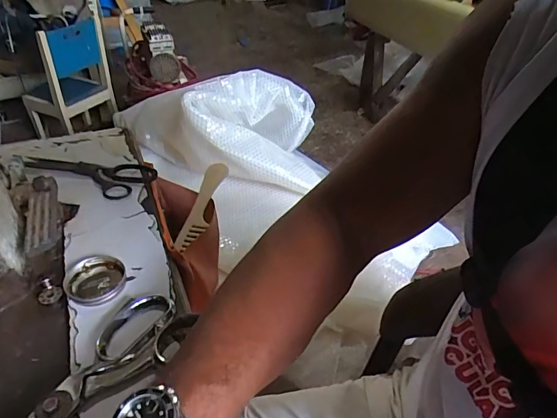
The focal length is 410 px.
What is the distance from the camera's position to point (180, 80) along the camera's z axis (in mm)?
1775

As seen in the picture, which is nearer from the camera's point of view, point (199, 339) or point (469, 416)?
point (199, 339)

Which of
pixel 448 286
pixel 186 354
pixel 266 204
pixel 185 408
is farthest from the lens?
pixel 266 204

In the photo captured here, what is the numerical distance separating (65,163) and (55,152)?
45 mm

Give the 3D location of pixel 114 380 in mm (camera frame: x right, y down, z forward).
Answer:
(-128, 134, 323)

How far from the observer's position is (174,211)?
629mm

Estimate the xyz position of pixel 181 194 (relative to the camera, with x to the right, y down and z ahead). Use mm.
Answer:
(-143, -22, 611)

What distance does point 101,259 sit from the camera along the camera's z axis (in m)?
0.42

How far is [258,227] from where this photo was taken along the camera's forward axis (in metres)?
1.07

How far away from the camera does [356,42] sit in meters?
2.35

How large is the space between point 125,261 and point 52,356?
0.350ft

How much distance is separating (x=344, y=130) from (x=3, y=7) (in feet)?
5.52

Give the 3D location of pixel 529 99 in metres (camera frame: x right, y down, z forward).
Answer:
(0.144, -0.063, 0.238)

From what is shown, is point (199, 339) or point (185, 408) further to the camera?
point (199, 339)

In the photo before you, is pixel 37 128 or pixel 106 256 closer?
pixel 106 256

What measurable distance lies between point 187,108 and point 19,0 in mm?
1466

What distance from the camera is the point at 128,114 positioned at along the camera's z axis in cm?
124.3

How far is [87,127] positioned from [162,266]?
192.2 centimetres

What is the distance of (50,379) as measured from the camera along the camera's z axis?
0.34m

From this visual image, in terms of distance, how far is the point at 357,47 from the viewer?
7.854 ft

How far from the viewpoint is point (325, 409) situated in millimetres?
491

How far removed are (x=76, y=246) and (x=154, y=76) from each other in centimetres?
149.5

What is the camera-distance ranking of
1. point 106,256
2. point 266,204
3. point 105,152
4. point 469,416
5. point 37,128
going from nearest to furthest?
point 469,416
point 106,256
point 105,152
point 266,204
point 37,128
